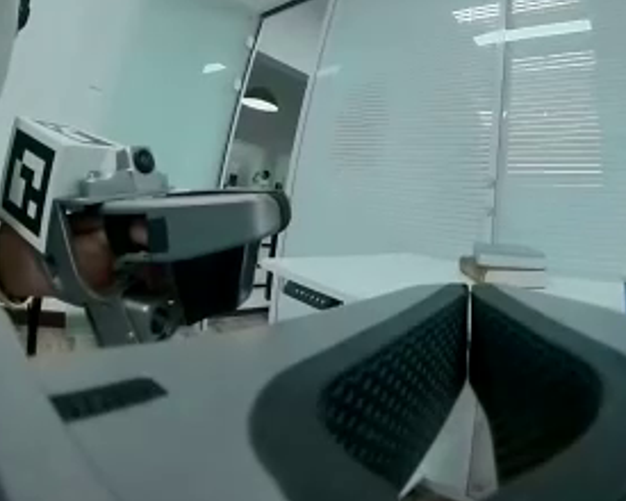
Check if the spot at (531,231) is closer to camera than the spot at (574,146).
Options: No | Yes
No
From where the camera sits, does the spot at (620,228) lie nearer than the spot at (474,155)?
Options: Yes | No
Yes
Give the depth of the spot at (358,265) relative to the camera.
Options: 2353 mm | 1022 mm | 1550 mm
1022 mm
Hey, which is nearer the camera, the spot at (538,219) or the spot at (278,94)?
Options: the spot at (278,94) | the spot at (538,219)
the spot at (538,219)
distance from the spot at (531,231) to the spot at (358,265)?
Options: 256 mm | 541 mm | 372 mm
541 mm
